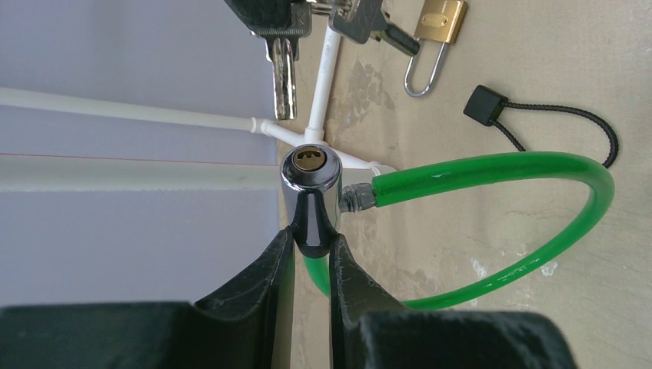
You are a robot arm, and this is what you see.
<question>distance camera the spot at (x=547, y=118)</question>
<answer>Somewhere near 31.0 centimetres.</answer>
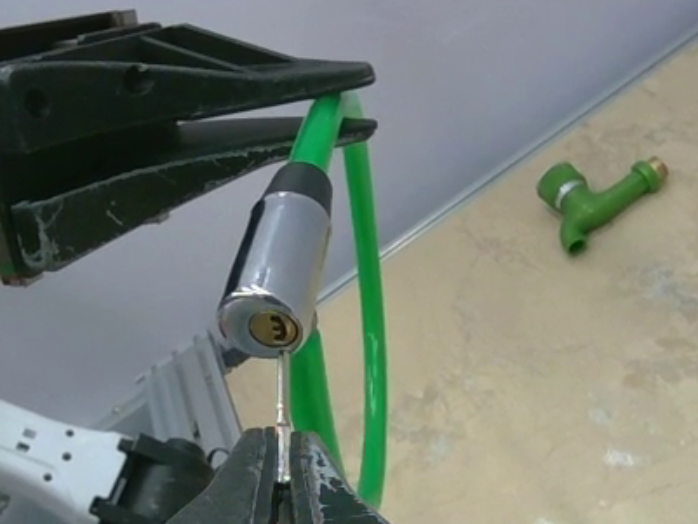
<question>distance camera the spot at (x=63, y=342)</question>
<answer>Somewhere near 77.9 centimetres.</answer>
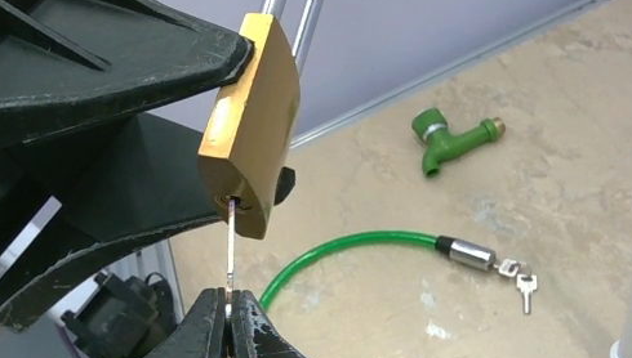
<question>distance camera the spot at (x=110, y=70)</question>
<answer>Somewhere near 14.3 centimetres.</answer>
